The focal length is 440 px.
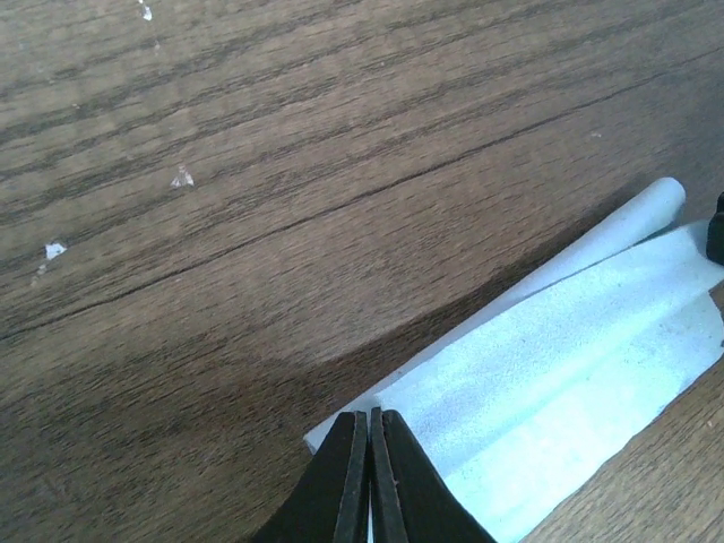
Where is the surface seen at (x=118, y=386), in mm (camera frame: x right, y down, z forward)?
(-57, 26, 101)

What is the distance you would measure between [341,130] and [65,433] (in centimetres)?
10.1

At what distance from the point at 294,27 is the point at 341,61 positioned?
0.016 m

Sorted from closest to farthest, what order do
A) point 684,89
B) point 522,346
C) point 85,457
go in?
point 85,457 < point 522,346 < point 684,89

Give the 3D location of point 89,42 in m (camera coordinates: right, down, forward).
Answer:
(-0.071, -0.060, 0.113)

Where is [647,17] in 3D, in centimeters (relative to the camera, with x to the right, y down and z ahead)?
(10.8, -9.9, 16.8)

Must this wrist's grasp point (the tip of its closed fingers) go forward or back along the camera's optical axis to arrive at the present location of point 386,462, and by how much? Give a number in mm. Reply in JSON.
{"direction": "back", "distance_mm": 26}

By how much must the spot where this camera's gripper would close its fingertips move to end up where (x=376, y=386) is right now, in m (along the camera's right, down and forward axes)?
(0.002, -0.007, 0.017)

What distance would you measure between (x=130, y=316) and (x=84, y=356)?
13 mm

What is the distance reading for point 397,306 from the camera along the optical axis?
0.122 metres

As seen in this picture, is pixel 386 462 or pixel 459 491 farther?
pixel 459 491

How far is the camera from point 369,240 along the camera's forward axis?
0.123m

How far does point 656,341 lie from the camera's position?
0.140 metres

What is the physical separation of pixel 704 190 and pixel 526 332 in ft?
0.335

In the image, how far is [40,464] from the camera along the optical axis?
95mm

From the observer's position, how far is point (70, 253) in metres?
0.103

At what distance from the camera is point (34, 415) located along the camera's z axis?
0.096 m

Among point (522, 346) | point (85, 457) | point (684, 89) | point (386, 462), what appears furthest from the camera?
point (684, 89)

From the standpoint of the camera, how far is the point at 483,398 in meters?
0.113

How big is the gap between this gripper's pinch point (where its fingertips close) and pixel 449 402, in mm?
26

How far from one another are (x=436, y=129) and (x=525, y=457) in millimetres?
99

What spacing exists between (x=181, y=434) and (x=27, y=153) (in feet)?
0.251

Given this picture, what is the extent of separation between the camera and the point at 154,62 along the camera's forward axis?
0.382 ft

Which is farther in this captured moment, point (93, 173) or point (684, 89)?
point (684, 89)

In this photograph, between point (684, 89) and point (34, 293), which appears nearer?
point (34, 293)

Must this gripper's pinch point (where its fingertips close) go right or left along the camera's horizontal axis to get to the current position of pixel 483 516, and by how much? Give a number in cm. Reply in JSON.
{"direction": "right", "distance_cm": 3.0}

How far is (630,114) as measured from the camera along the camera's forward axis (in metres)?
0.157
